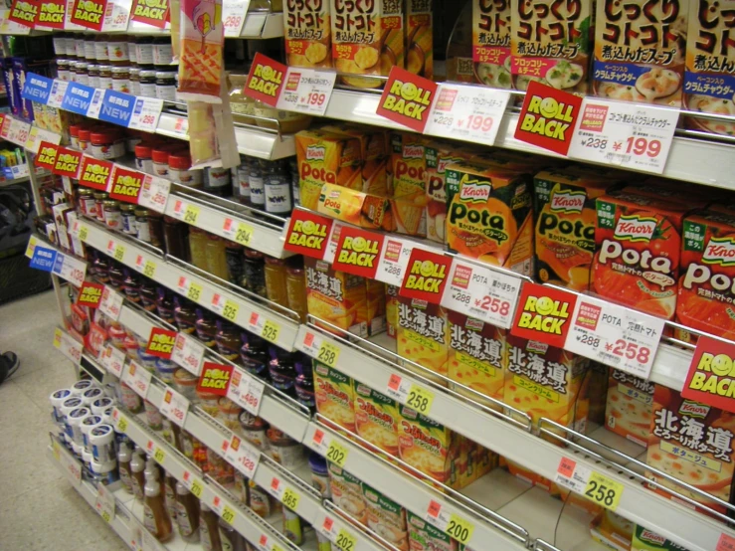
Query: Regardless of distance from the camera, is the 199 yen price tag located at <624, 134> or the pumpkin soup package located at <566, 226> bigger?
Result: The pumpkin soup package.
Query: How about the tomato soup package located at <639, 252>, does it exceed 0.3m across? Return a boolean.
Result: False
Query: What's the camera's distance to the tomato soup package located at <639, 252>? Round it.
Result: Roughly 1.3m.
